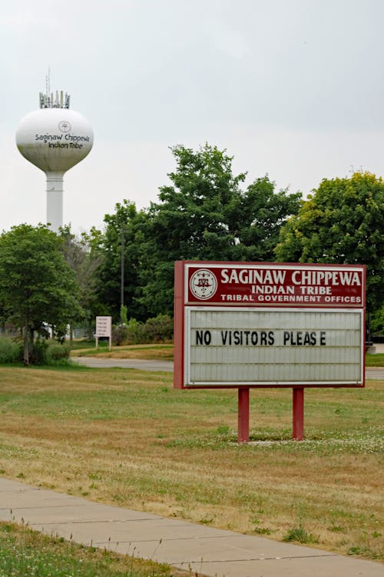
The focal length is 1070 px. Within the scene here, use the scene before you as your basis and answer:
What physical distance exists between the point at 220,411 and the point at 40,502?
1744cm

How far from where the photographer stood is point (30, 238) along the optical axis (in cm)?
5103

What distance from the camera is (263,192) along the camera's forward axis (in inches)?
2650

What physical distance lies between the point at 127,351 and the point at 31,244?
62.0 feet

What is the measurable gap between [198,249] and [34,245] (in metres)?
17.0

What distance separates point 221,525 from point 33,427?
50.1 feet

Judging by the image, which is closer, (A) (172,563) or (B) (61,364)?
(A) (172,563)

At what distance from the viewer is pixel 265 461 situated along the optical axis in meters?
19.6

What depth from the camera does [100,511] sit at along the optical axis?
12.2 metres

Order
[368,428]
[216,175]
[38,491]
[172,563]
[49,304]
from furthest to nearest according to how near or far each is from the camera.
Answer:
[216,175] → [49,304] → [368,428] → [38,491] → [172,563]

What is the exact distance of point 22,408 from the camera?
31.5m

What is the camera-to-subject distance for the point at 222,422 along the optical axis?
27.2m

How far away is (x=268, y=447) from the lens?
21.6 m

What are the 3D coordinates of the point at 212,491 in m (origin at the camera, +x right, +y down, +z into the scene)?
(0.27, 2.72, 14.38)

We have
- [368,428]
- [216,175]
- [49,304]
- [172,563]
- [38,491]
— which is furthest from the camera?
[216,175]

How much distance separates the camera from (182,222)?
65500mm

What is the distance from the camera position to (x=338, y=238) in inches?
2203

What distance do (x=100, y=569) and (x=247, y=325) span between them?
43.9 ft

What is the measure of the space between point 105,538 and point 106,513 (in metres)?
1.70

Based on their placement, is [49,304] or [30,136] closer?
[49,304]

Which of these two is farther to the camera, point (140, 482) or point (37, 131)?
point (37, 131)

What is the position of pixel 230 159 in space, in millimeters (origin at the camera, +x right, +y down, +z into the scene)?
(2455, -8306, 69312)

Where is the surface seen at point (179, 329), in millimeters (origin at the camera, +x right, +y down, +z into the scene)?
(-254, 824, 21516)
